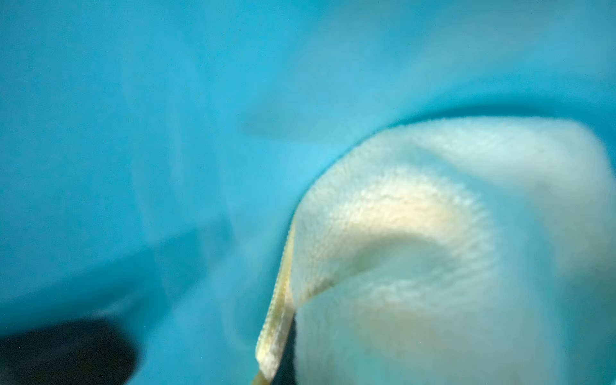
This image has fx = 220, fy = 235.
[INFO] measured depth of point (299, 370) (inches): 2.4
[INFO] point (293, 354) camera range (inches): 2.5
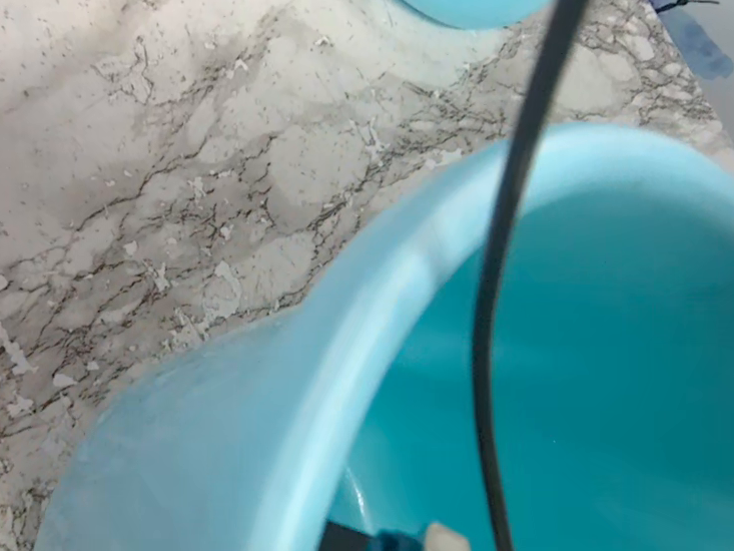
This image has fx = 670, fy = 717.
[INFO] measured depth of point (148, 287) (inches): 11.7
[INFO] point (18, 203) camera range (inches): 10.7
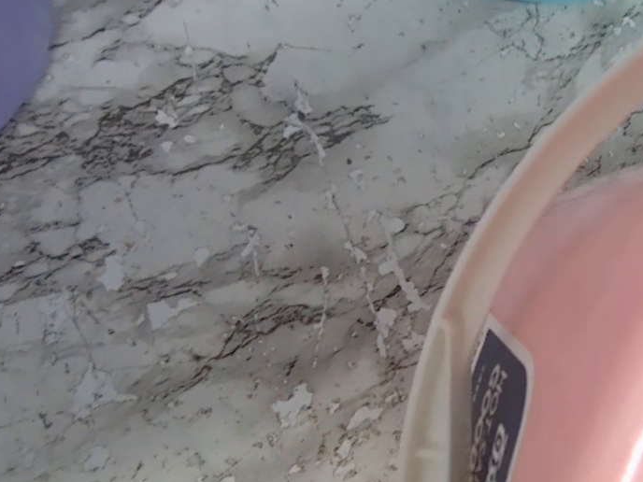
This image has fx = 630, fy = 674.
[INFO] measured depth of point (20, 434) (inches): 10.6
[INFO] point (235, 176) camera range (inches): 11.6
